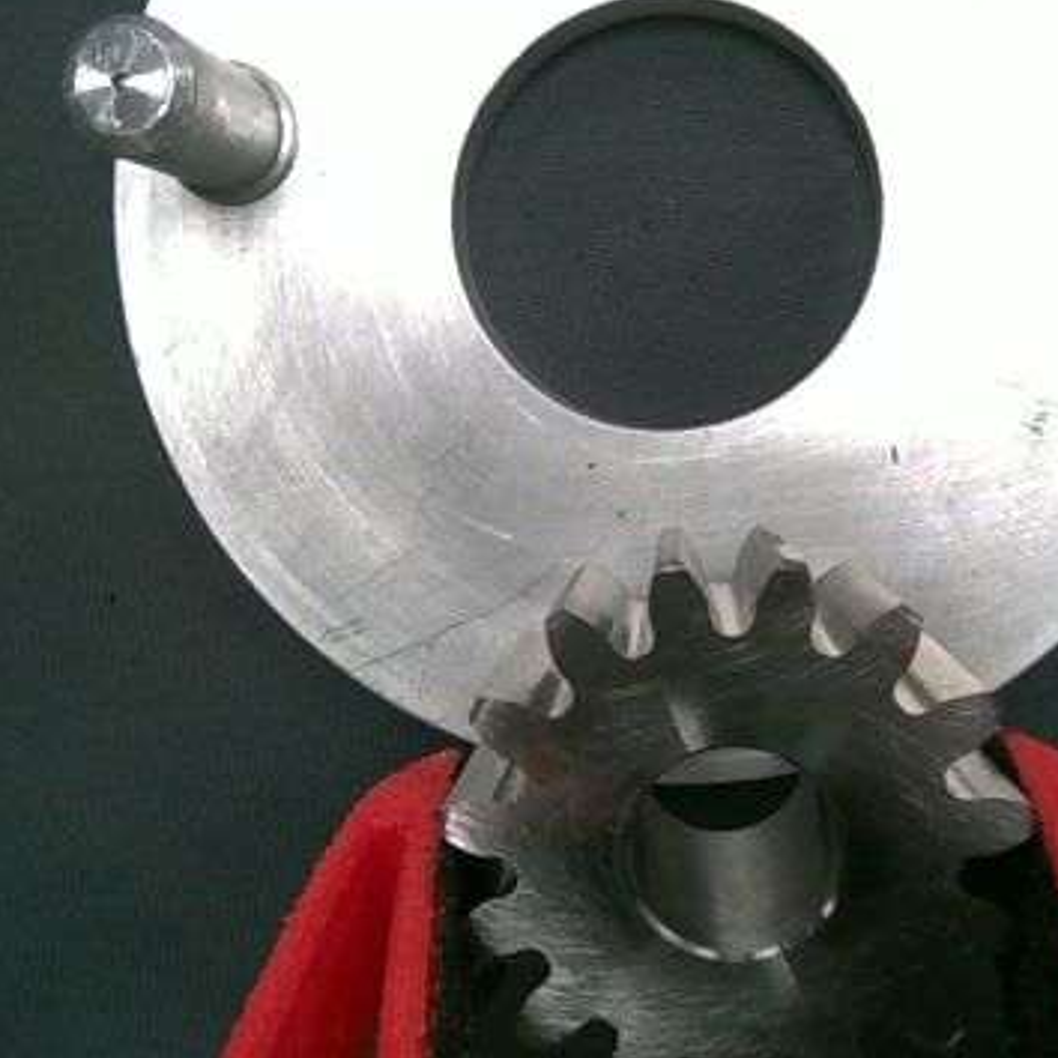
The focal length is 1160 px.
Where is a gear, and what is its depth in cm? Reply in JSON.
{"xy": [742, 841], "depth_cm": 9.1}
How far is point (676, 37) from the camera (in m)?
0.139
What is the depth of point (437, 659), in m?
0.144
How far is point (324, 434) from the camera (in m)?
0.142
